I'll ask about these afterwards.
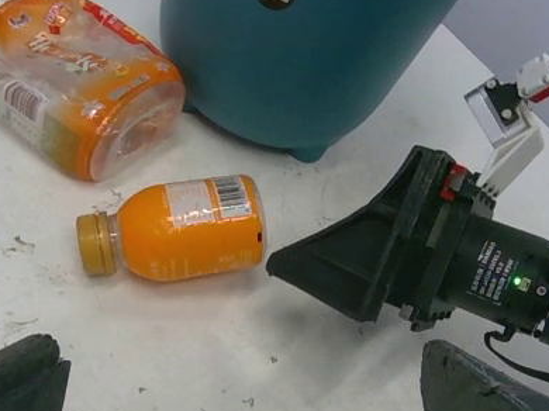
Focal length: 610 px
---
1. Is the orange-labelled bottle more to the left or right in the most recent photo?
Left.
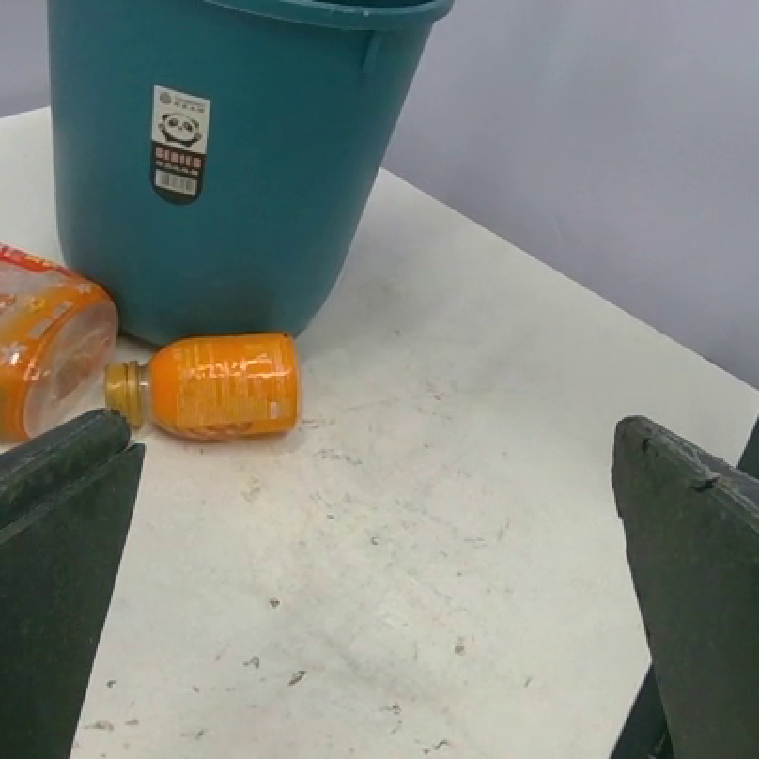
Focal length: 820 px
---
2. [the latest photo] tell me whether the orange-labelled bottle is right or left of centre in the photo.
Left.
